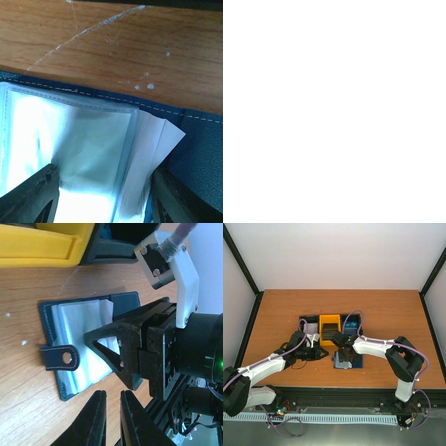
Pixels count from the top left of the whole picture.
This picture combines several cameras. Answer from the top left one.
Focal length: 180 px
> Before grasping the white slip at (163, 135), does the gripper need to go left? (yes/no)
No.
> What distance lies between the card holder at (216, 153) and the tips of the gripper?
About 2.2 inches straight-line.
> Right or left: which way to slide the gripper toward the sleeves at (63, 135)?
Left.
